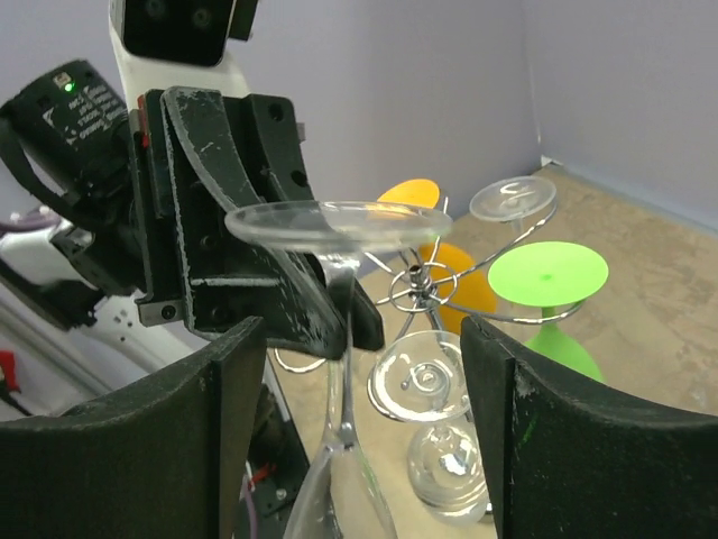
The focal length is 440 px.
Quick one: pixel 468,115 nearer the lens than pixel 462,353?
no
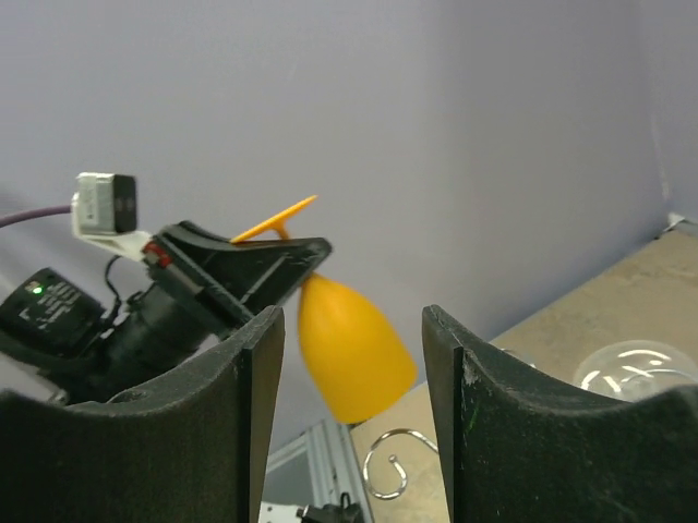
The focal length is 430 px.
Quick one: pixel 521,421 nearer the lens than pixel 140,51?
yes
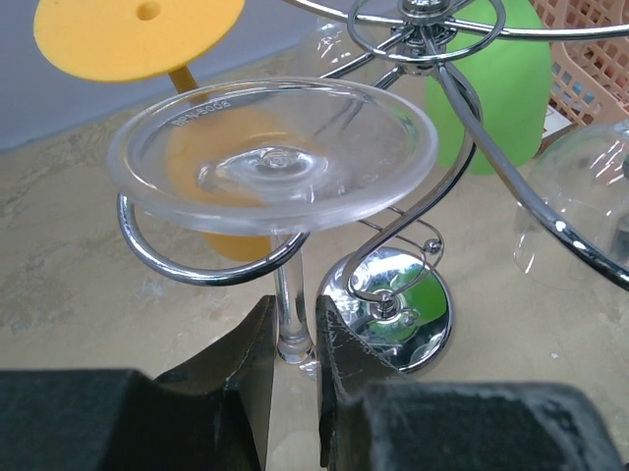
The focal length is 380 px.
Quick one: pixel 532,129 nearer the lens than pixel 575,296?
yes
